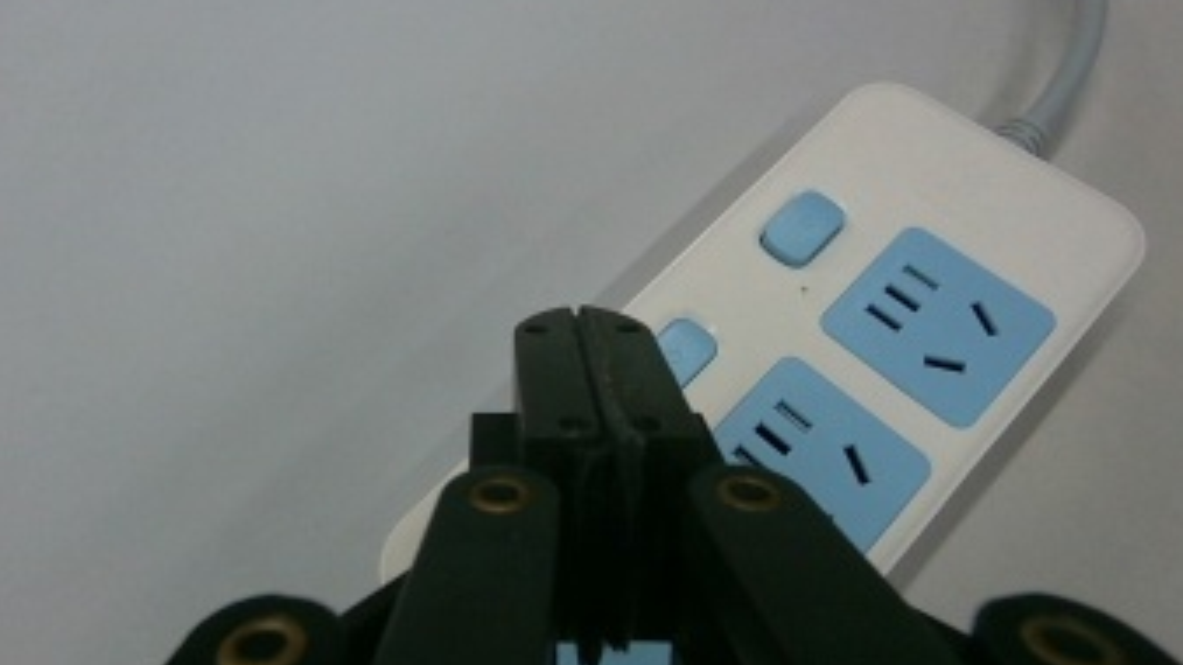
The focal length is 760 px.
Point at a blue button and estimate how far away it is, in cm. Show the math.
Pixel: (796, 222)
Opposite edges: (782, 208), (821, 247)
Size in pixels = sqrt((821 - 782)^2 + (247 - 208)^2) = 55 px
Actual size: about 1.2 cm
Depth = focal length * actual size / size in pixels = 760 * 1.2 / 55 = 16.6 cm
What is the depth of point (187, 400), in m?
0.20
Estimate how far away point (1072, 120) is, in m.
0.21
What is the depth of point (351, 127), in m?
0.23
